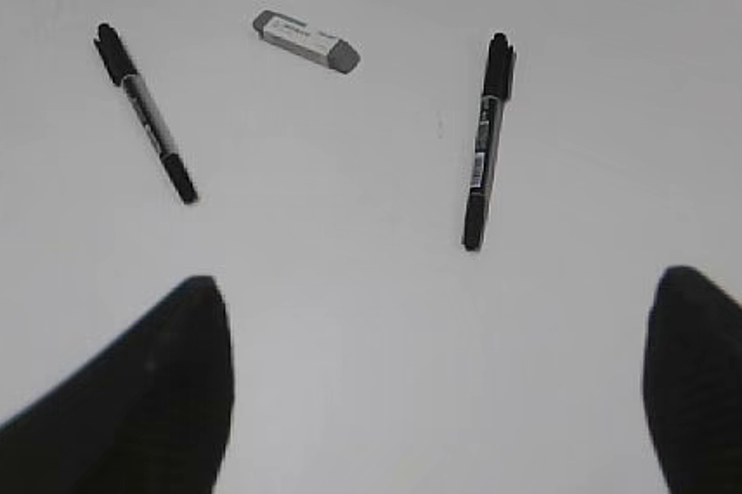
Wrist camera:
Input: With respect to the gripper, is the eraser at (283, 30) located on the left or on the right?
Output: left
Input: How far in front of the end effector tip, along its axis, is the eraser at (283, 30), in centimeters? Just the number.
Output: 37.0
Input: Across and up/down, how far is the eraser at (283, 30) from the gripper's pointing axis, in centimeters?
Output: left 8.3, down 5.7
